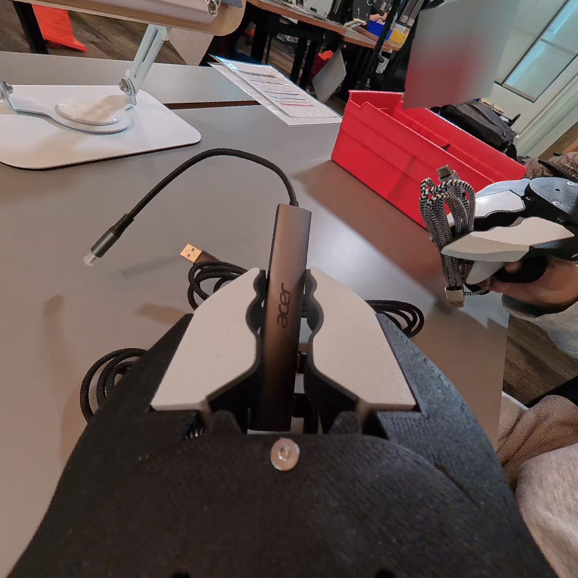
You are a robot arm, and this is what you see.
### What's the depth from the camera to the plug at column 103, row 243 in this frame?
17.7 centimetres.

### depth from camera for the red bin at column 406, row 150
36.1 centimetres.

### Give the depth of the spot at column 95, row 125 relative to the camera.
29.1 centimetres.

